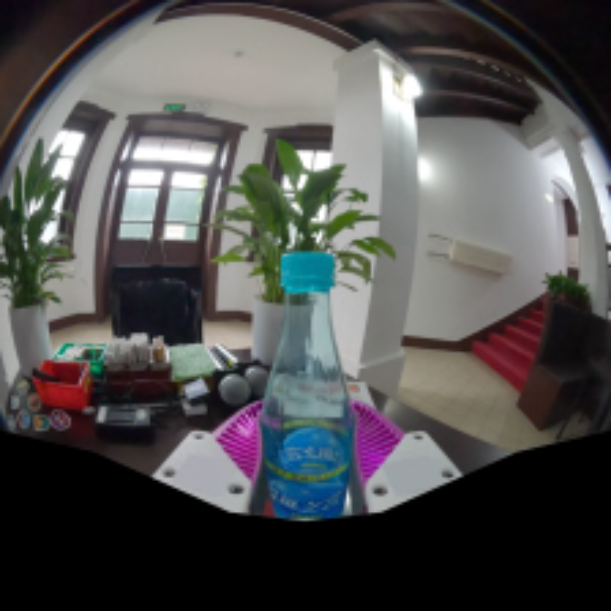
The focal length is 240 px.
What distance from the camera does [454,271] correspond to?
3.068 m

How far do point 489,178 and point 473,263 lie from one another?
155.2cm

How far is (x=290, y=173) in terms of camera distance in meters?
0.601

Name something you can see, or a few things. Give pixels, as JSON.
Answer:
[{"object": "red staircase", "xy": [514, 342]}, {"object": "white pillar", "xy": [396, 192]}, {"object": "leafy potted plant", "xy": [295, 205]}, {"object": "table", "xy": [175, 432]}, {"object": "clear plastic water bottle", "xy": [306, 410]}]

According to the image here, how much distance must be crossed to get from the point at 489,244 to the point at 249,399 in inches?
153.56

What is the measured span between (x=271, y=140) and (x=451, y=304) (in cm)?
407.8

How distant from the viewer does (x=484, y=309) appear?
2942 millimetres

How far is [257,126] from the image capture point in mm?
3259

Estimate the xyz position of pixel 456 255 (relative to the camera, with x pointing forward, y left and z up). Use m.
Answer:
(2.974, -2.222, 0.729)

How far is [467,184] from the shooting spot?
274.6 centimetres

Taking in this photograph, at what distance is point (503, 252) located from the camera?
2.664 meters

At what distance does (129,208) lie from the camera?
282.1 cm

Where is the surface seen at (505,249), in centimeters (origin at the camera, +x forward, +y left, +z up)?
(263.2, -310.9, 85.3)

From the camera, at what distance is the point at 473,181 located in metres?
2.691

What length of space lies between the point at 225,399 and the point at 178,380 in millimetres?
109
